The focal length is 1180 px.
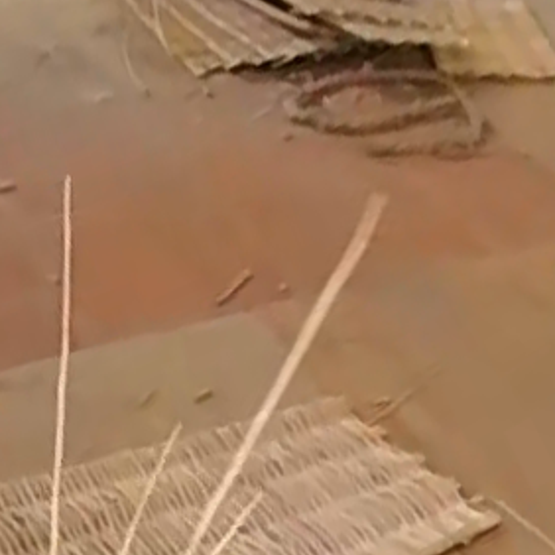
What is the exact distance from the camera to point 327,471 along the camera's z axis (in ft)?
3.741

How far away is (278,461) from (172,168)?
2.091 feet

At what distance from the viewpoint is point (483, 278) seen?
1420mm

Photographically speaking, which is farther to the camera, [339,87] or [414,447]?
[339,87]

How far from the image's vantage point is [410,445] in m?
1.211

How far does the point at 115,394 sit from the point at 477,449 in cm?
38.8

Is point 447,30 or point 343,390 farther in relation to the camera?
point 447,30

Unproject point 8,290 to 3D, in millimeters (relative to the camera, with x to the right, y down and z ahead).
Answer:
(-333, 16, 1443)

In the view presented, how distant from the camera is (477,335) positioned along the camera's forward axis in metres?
1.332

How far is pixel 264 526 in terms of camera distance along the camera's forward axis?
1.058m

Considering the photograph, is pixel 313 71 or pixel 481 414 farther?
pixel 313 71

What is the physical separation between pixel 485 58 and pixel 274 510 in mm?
1105

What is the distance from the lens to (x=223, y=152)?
1.706 metres

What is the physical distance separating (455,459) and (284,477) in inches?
7.54

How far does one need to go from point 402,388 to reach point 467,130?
62.5 cm

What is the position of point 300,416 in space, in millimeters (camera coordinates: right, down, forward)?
(23, 139, 1175)

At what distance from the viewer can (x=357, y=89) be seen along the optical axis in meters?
1.827

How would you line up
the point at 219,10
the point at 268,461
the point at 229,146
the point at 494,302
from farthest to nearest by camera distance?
the point at 219,10, the point at 229,146, the point at 494,302, the point at 268,461

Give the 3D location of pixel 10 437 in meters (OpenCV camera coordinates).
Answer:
(-0.286, 0.172, 1.243)

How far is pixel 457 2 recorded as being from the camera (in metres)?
2.083

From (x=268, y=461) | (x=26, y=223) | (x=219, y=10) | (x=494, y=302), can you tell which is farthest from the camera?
(x=219, y=10)

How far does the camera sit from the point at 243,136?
172.8cm

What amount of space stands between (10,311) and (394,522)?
57.0cm
